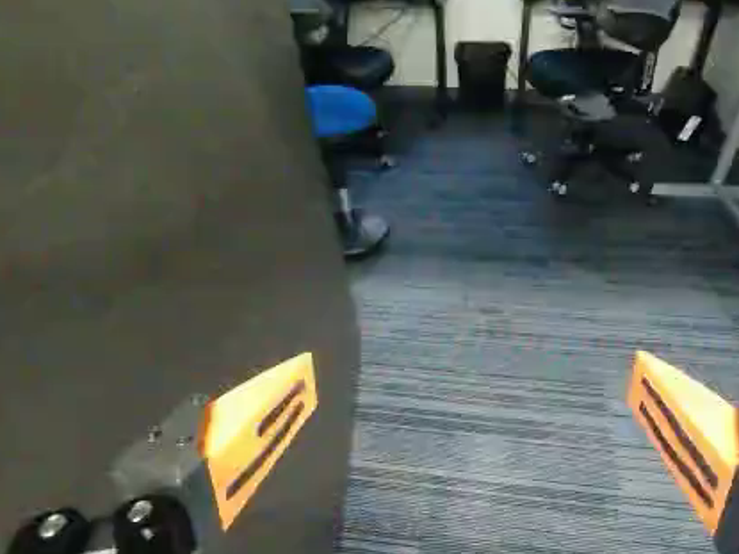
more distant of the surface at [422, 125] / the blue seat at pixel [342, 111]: surface at [422, 125]
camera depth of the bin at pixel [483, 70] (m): 2.66
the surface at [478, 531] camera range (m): 0.89
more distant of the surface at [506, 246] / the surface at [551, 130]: surface at [551, 130]
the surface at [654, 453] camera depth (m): 0.93
